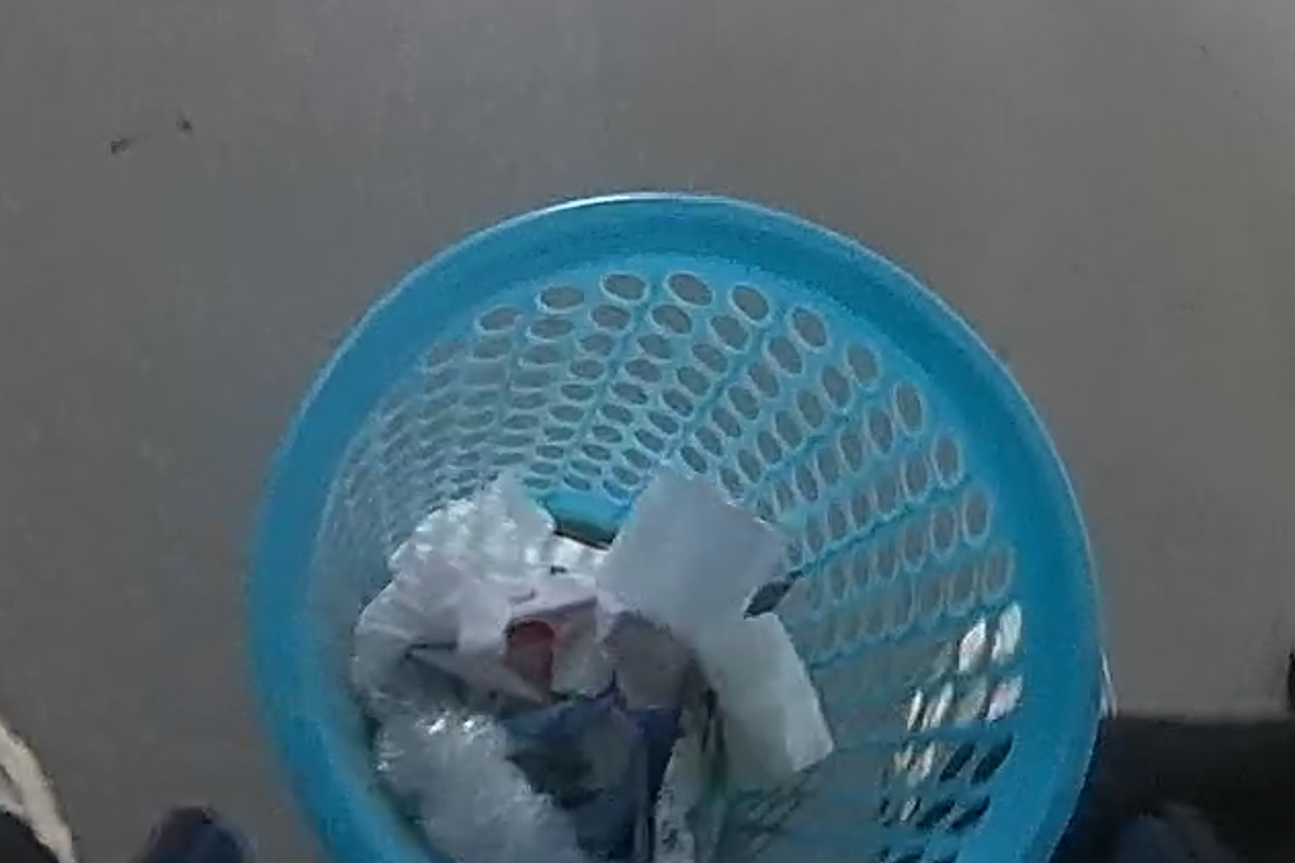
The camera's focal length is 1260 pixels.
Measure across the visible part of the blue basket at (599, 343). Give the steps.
Actual size ≈ 26.4 cm
Opposite edges: (291, 430), (1068, 819)
Size in the image = √((1068 − 291)² + (819 − 430)²) = 869 px
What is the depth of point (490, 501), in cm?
54.1
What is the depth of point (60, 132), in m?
0.585
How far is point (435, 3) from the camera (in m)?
0.671
